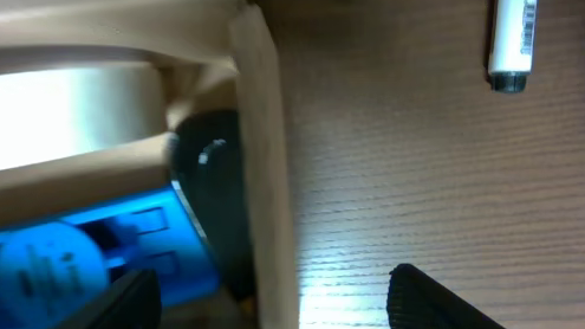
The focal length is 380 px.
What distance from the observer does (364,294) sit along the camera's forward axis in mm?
199

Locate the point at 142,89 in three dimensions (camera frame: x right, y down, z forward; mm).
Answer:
(-50, -25, 124)

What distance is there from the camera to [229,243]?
166 millimetres

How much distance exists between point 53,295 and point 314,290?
0.125 metres

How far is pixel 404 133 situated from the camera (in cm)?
18.5

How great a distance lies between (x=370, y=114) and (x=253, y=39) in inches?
4.36

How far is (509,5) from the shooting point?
16.1 centimetres

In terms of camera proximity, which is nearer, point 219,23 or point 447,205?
point 219,23

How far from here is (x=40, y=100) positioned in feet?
0.285

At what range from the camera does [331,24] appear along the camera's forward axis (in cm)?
17.7

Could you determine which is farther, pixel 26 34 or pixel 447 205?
pixel 447 205

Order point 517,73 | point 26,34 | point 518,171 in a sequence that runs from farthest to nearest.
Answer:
point 518,171 > point 517,73 > point 26,34

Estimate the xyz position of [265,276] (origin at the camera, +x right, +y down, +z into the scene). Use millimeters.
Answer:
(-7, 26, 91)

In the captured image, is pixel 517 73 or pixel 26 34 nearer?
pixel 26 34

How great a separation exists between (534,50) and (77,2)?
185mm

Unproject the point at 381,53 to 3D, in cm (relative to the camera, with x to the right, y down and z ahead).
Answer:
(4.1, -5.1, 17.9)

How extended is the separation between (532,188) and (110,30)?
0.629 ft

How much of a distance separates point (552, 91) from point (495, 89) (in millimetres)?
31

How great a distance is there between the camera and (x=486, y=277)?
0.643 ft

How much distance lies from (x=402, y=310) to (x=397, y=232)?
10.8 cm

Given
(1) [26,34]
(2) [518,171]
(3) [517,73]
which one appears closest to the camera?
(1) [26,34]

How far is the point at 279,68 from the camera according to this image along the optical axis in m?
0.180

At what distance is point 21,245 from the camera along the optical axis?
168 mm
